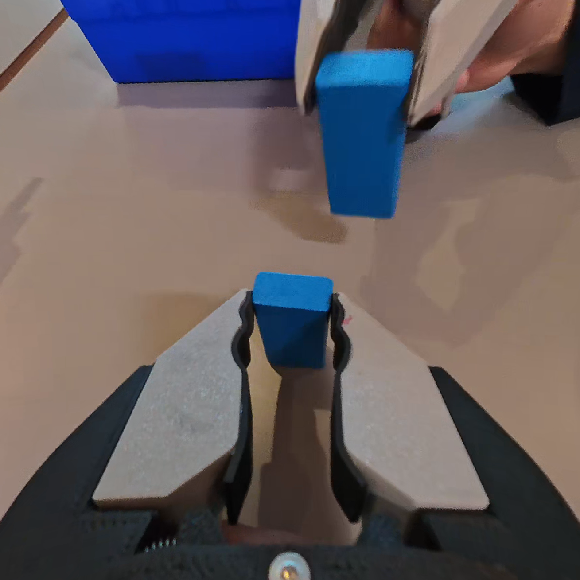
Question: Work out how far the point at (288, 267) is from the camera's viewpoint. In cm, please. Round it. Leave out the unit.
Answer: 22

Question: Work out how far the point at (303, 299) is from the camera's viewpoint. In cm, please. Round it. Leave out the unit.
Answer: 13

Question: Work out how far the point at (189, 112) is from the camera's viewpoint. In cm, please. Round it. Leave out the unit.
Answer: 32

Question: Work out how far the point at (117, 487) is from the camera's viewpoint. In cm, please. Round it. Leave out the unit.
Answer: 6

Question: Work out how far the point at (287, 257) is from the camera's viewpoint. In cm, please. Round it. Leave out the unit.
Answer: 22

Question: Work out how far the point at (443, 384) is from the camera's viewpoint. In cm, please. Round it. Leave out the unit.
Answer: 9

